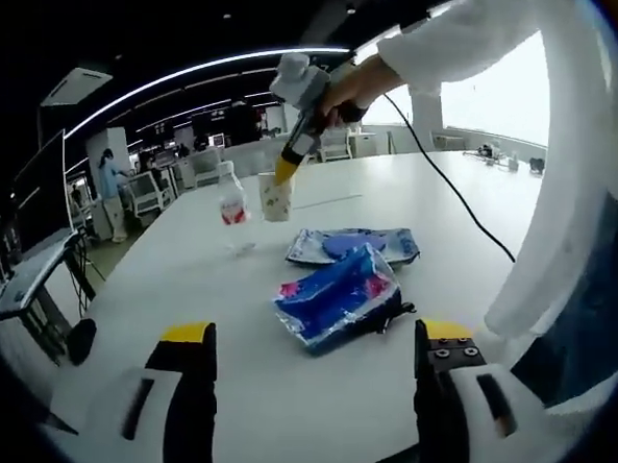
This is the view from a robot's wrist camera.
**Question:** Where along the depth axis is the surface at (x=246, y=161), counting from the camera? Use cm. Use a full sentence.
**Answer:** The surface at (x=246, y=161) appears at a camera distance of 128.8cm.

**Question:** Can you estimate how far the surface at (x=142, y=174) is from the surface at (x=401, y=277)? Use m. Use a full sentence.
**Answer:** The surface at (x=401, y=277) and the surface at (x=142, y=174) sit about 3.059m from each other.

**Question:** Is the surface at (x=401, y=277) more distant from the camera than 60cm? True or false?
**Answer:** false

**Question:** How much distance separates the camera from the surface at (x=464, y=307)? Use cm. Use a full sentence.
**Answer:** From where the picture was taken, the surface at (x=464, y=307) is about 21.9cm away.

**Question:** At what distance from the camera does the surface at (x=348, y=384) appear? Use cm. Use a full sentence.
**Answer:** Relative to the camera, the surface at (x=348, y=384) sits at a depth of 17.2cm.

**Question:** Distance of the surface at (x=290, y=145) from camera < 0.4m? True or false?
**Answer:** true

